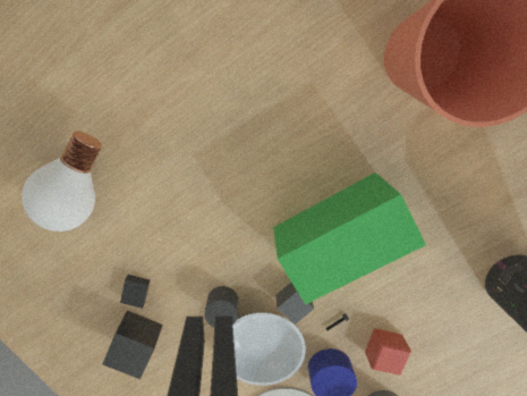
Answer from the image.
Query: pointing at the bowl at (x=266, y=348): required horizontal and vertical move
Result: Right: 3.9 centimetres / down: 24.9 centimetres.
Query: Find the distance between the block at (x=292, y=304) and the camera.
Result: About 40.5 centimetres.
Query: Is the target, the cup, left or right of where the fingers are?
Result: Right.
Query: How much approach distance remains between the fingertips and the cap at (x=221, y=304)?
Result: About 20.7 centimetres.
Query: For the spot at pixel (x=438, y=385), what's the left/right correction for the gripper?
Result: Right: 22.5 centimetres.
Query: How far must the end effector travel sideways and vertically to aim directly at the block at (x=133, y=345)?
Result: Left: 9.2 centimetres / down: 21.5 centimetres.
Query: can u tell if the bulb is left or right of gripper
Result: Left.
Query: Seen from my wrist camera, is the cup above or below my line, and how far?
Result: Up: 3.3 centimetres.
